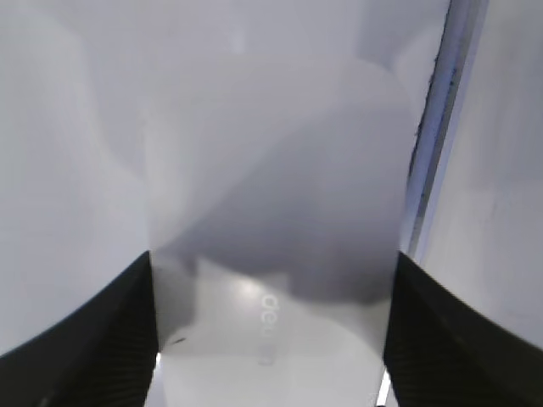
<question>So how far away from us is the surface at [162, 351] in this picture? Answer in m.</question>
<answer>0.117 m</answer>
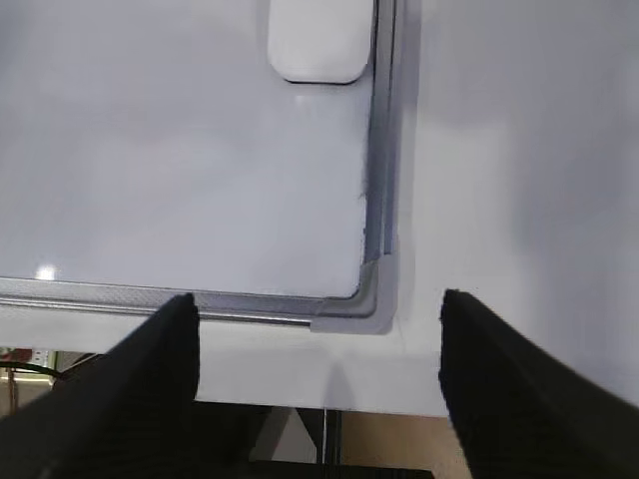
<question>So how far away from us is the surface at [113, 120] in this picture? Answer in m.</question>
<answer>0.327 m</answer>
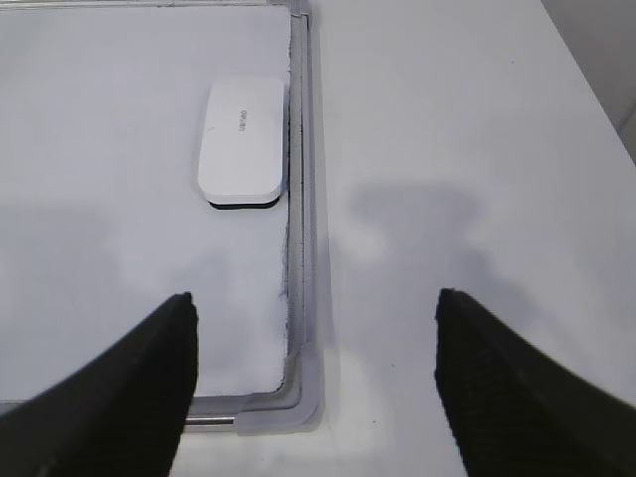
<question>So how far away from us is the surface at [359, 105] in this picture? Answer in m.</question>
<answer>0.459 m</answer>
